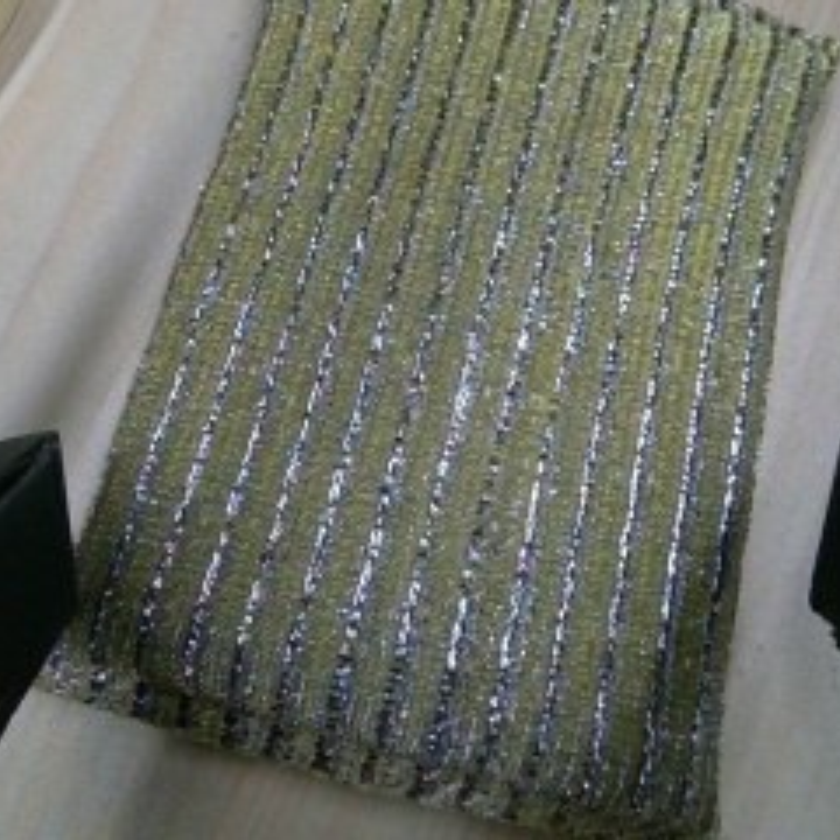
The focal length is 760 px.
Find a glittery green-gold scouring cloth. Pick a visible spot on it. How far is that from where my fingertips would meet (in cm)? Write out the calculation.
Where the fingertips would meet: at (439, 470), depth ~ 11.4 cm
Glittery green-gold scouring cloth: at (414, 540), depth ~ 11.3 cm
Forward = object depth - fingertip depth = 11.3 - 11.4 = -0.1 cm
Right of the fingertips ~ -0.4 cm
Down from the fingertips ~ 1.0 cm
Total distance = sqrt(forward**2 + right**2 + down**2) = sqrt((-0.1)**2 + (-0.4)**2 + 1.0**2) = 1.1 cm
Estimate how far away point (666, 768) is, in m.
0.105
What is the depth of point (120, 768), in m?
0.107
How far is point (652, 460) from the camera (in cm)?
11.5
